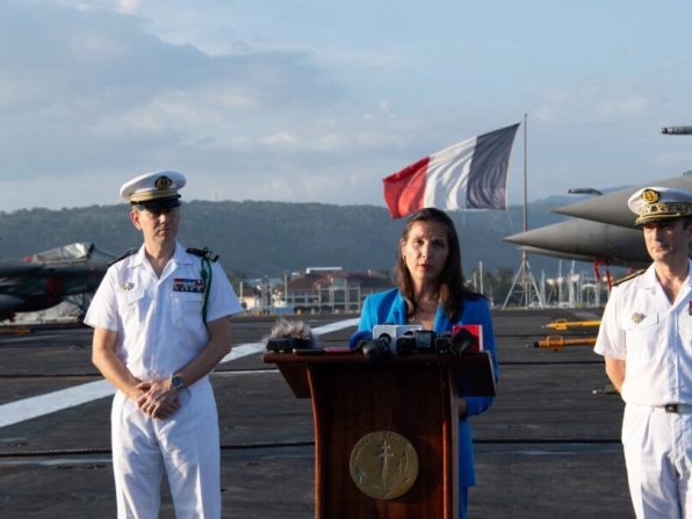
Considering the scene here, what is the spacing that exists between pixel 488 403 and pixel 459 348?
587 mm

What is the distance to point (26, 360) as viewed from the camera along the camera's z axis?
21.1m

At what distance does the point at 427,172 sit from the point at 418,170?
0.72 feet

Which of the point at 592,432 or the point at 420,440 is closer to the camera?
the point at 420,440

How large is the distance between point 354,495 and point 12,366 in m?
16.5

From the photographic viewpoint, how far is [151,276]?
5.08m

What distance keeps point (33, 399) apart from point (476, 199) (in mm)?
15043

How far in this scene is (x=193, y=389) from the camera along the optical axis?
5.01 meters

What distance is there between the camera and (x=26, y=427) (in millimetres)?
11350

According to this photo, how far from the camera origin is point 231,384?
15.4 m

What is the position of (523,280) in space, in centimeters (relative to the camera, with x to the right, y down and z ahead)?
(803, 95, 5281)

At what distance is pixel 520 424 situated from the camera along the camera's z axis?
1091 cm

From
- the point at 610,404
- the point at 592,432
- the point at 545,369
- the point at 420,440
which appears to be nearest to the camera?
the point at 420,440

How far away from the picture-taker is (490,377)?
4.24 metres

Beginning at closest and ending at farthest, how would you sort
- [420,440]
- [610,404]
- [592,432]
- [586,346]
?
[420,440] → [592,432] → [610,404] → [586,346]

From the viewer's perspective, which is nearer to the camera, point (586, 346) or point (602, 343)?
point (602, 343)

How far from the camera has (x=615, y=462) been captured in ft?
28.5

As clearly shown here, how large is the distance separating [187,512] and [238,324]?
32.5 metres

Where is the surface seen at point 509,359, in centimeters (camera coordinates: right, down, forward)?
(270, 165, 1925)

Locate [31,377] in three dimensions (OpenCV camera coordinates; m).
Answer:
(-4.69, 1.77, 17.14)

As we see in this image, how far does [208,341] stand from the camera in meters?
5.13

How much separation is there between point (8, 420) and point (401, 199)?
1560 cm
